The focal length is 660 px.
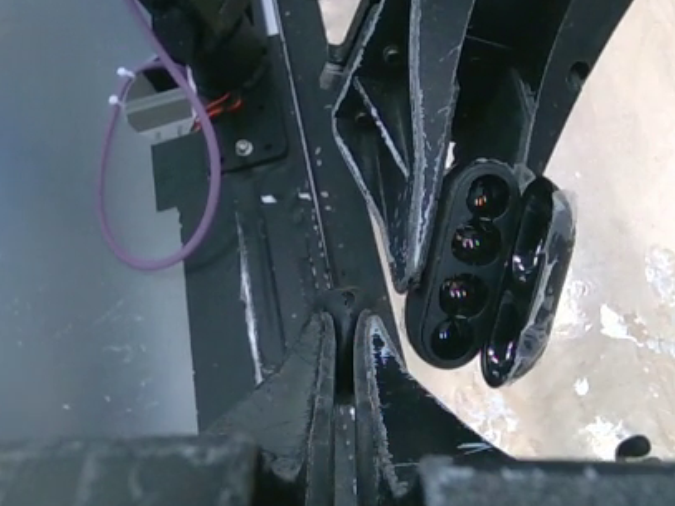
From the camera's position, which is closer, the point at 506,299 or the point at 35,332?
the point at 506,299

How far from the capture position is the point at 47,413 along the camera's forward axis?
19.19 inches

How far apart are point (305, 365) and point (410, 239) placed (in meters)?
0.105

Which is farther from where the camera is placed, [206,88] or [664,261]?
[206,88]

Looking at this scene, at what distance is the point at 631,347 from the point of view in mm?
420

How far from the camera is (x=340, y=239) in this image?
0.497 metres

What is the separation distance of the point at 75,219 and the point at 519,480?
56.7cm

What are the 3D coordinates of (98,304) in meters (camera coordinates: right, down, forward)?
(-0.187, 0.040, 0.514)

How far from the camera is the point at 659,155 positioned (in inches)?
18.33

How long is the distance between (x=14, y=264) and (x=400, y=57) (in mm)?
445

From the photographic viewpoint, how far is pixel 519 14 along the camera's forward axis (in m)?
0.216

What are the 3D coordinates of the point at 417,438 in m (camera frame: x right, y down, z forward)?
(0.010, 0.022, 0.078)

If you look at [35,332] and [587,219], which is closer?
[587,219]

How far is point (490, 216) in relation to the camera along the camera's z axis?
202 millimetres

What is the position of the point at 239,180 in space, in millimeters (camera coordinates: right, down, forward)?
(-79, -59, 529)

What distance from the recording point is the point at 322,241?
49.7cm

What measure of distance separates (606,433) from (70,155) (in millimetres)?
482

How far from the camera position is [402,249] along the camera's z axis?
0.210 meters

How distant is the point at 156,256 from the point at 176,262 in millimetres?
30

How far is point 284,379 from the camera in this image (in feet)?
0.330

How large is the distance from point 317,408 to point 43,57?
0.646 m

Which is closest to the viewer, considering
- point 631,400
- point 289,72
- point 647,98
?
point 631,400

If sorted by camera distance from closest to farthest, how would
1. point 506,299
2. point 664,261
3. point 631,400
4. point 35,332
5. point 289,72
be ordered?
point 506,299 → point 631,400 → point 664,261 → point 35,332 → point 289,72
